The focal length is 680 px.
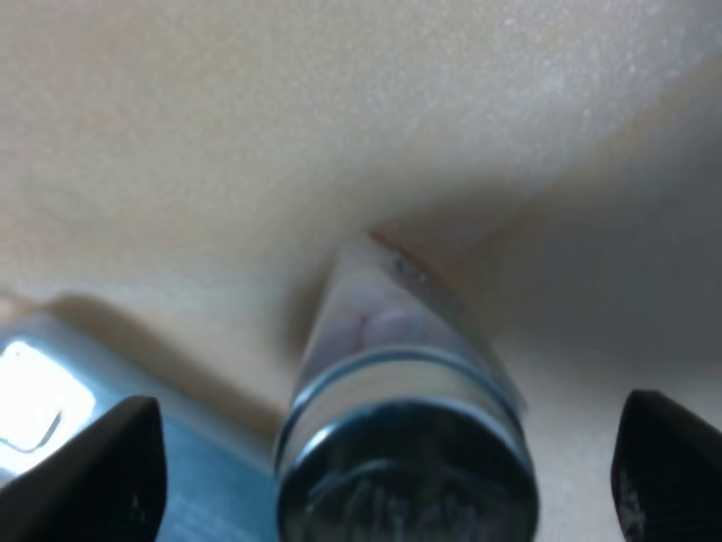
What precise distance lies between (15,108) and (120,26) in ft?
0.092

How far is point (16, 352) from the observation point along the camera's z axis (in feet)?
0.468

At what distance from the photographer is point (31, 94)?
14.1cm

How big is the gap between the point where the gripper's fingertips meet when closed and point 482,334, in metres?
0.042

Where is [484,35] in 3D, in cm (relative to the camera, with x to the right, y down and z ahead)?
(2.4, -4.8, 13.9)

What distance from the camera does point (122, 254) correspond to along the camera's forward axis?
0.149m

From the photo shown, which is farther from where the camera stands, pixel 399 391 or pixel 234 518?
pixel 234 518

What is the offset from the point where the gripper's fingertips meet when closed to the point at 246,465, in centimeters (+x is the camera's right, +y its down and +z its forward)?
(-3.0, 1.2, 2.7)

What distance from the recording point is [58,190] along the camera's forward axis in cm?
14.6

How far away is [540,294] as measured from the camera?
0.153 m

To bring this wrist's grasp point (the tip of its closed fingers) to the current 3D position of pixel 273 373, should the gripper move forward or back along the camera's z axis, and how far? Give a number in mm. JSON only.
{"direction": "forward", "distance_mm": 33}

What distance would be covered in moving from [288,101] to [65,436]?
3.32 inches

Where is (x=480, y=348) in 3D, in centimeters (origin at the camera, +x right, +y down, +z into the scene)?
(2.6, 1.7, 15.6)

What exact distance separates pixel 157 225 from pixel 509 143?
0.077 meters

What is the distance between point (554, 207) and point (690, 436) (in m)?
0.060

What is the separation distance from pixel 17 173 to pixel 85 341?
38 mm

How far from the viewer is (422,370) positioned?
79 mm

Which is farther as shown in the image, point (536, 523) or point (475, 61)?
point (475, 61)

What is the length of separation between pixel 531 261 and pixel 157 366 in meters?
0.087

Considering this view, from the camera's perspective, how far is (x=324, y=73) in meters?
0.141

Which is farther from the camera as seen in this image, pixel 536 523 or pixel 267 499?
pixel 267 499

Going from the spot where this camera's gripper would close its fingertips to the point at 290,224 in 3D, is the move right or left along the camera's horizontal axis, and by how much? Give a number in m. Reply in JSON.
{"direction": "left", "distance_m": 0.020}

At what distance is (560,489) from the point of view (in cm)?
16.5

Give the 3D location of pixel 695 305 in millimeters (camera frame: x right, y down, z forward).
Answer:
(73, 7, 153)

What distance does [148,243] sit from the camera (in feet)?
0.488
